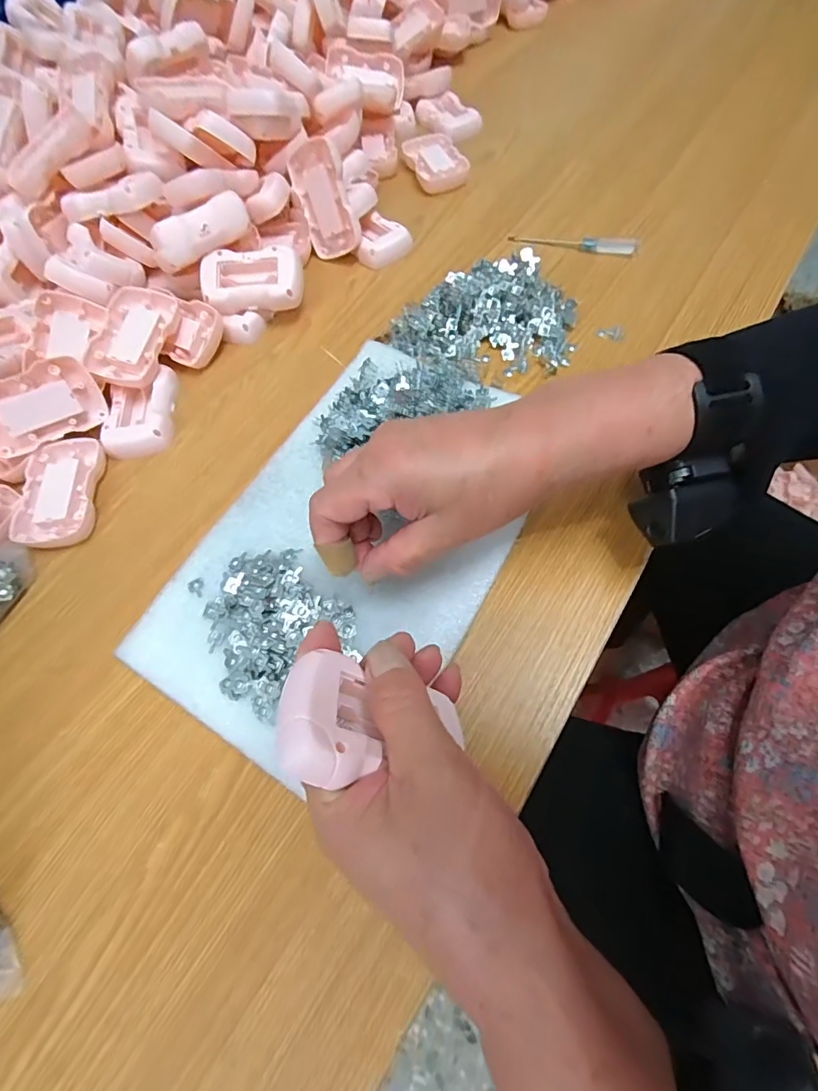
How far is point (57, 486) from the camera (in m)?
0.351
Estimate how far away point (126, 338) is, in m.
0.389
